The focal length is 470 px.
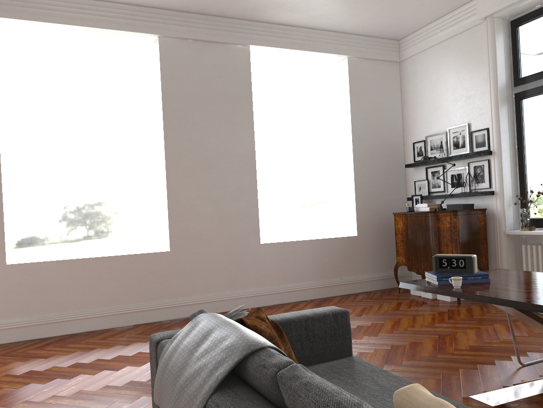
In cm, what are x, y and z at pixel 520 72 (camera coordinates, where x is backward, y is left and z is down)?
(-606, -321, -182)

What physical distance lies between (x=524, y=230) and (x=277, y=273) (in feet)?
10.6

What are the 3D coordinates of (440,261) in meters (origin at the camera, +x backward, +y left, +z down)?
(-3.23, -1.16, 0.32)

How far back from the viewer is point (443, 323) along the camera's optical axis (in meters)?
5.08

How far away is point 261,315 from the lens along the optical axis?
265 cm

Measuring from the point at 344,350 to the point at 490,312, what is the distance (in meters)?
3.27

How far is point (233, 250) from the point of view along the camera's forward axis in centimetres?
643

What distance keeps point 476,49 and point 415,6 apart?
3.31 ft

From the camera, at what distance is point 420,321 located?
5.25 meters

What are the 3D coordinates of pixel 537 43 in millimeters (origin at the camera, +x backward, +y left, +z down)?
(-5830, -3304, -2116)

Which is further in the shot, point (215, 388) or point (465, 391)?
point (465, 391)

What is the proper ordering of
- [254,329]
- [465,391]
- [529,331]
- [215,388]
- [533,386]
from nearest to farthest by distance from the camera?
[215,388]
[254,329]
[533,386]
[465,391]
[529,331]

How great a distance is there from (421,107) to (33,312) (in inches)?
240

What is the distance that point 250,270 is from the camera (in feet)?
21.4

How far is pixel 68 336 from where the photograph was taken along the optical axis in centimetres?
543

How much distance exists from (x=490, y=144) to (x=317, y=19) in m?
2.93

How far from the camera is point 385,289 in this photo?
7.40 metres

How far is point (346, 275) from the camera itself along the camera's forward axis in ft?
23.6

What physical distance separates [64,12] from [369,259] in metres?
5.37

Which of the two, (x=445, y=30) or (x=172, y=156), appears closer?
(x=172, y=156)

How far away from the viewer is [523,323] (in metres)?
4.90

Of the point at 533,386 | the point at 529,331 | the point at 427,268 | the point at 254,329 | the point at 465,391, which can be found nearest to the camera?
the point at 254,329

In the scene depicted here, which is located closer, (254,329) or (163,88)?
(254,329)
